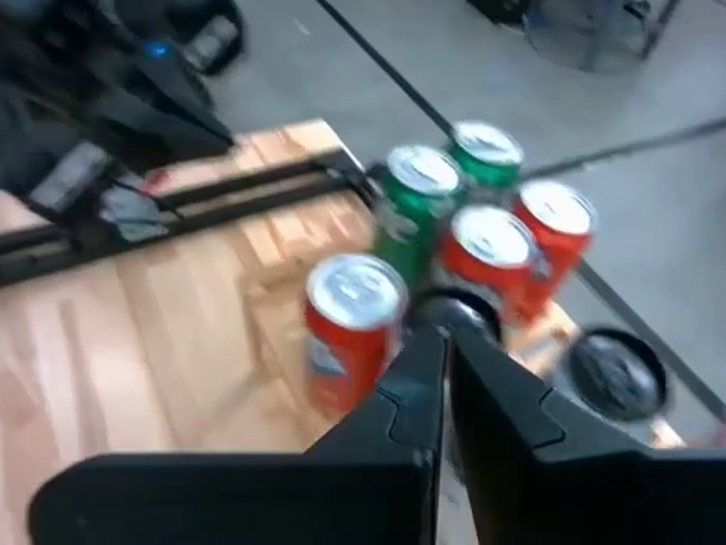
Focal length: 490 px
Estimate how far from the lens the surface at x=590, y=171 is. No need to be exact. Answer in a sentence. That's 2.2 m.
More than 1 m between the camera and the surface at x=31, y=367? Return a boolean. false
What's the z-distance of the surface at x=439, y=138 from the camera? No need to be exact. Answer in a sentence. It's about 2.3 m away.
